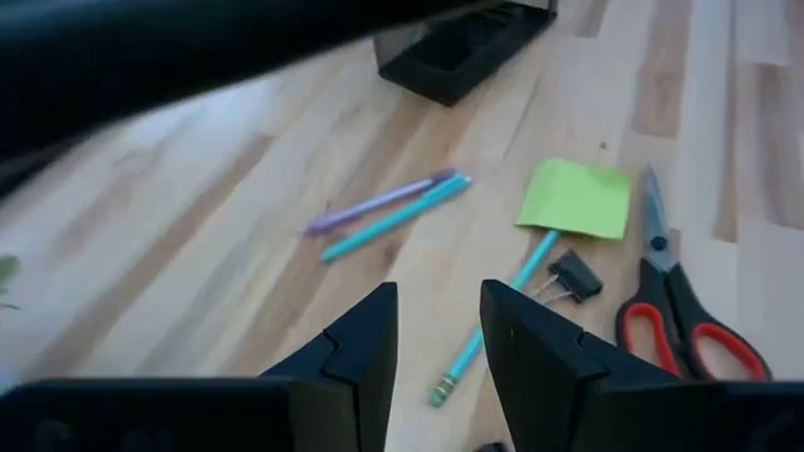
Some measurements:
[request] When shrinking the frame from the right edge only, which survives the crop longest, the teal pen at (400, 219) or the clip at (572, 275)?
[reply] the teal pen
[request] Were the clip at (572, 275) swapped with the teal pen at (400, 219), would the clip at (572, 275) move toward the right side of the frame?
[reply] no
